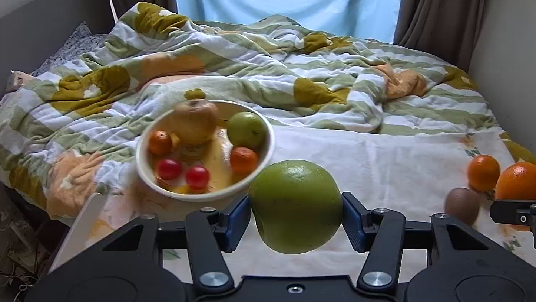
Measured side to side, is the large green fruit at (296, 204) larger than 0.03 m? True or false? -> True
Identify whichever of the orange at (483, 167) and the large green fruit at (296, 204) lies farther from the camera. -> It's the orange.
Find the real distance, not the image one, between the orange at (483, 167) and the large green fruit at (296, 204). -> About 0.356 m apart.
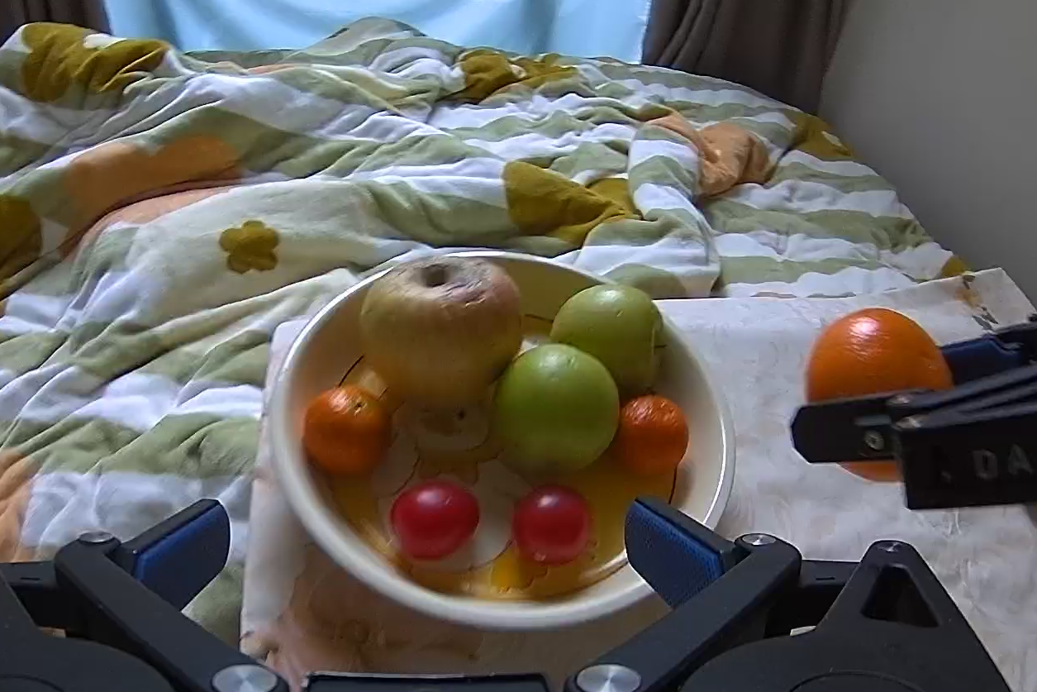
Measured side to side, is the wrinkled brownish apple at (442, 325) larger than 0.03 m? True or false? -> True
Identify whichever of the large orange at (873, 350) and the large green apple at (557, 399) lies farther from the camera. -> It's the large green apple.
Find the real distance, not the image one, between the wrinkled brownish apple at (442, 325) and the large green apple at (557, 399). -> About 0.053 m apart.
